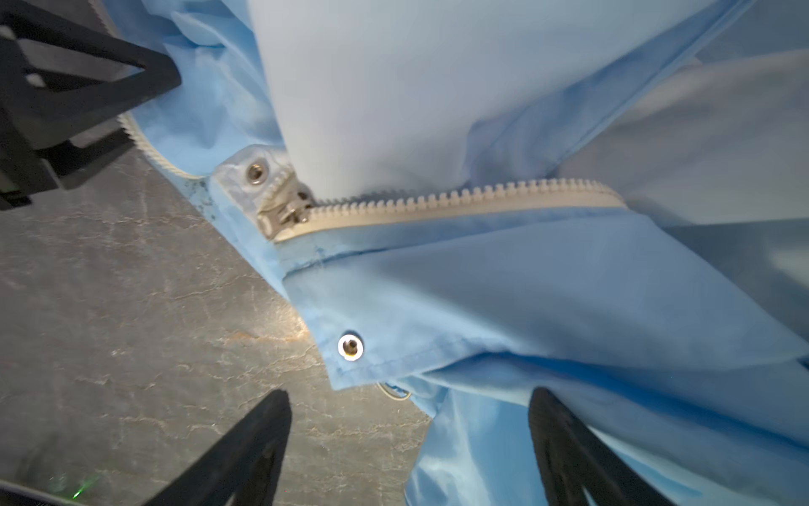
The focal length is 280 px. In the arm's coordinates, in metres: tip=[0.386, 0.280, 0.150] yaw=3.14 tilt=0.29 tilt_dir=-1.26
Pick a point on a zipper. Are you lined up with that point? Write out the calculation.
Zipper: at (290, 215)
Spot straight below the gripper: (410, 369)
Offset right in the image ~ -0.051 m
Offset up in the image ~ 0.056 m
Image right, in the arm's axes = (cos(yaw), sin(yaw)) = (cos(3.14), sin(3.14)) = (-1.000, 0.002)
Image up, in the arm's axes = (-sin(yaw), cos(yaw)) = (-0.002, -1.000)
Move = offset right * image right + offset up * image up = -0.051 * (-1.000, 0.002) + 0.056 * (-0.002, -1.000) = (0.051, -0.056) m
New position = tip + move = (0.386, 0.280) + (0.051, -0.056) = (0.437, 0.224) m
Length of the move = sqrt(0.051**2 + (-0.056)**2) = 0.076 m
Lined up (within 0.02 m)? 0.076 >= 0.02, so no
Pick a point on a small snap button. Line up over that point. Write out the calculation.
Small snap button: at (349, 346)
Spot straight below the gripper: (410, 369)
Offset right in the image ~ -0.025 m
Offset up in the image ~ 0.007 m
Image right, in the arm's axes = (cos(yaw), sin(yaw)) = (cos(3.14), sin(3.14)) = (-1.000, 0.002)
Image up, in the arm's axes = (-sin(yaw), cos(yaw)) = (-0.002, -1.000)
Move = offset right * image right + offset up * image up = -0.025 * (-1.000, 0.002) + 0.007 * (-0.002, -1.000) = (0.025, -0.007) m
New position = tip + move = (0.386, 0.280) + (0.025, -0.007) = (0.411, 0.273) m
Length of the move = sqrt(0.025**2 + (-0.007)**2) = 0.026 m
Lined up to begin with (within 0.02 m)? 0.026 >= 0.02, so no
